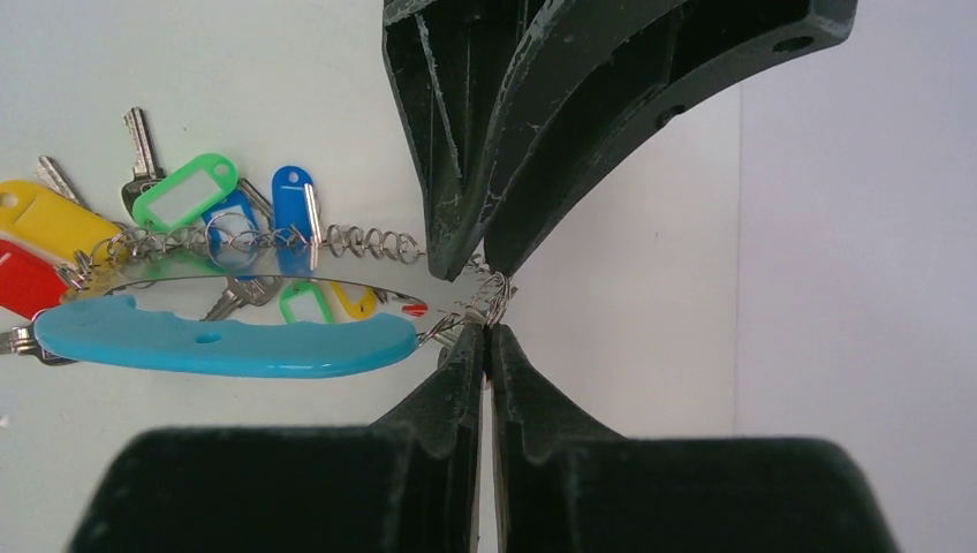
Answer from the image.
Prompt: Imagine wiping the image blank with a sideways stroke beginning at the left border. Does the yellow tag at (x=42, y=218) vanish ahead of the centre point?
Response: yes

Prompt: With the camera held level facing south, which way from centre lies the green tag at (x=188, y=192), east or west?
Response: east

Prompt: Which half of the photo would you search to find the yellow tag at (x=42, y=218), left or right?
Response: left

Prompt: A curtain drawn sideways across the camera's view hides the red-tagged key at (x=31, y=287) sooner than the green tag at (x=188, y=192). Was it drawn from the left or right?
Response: left

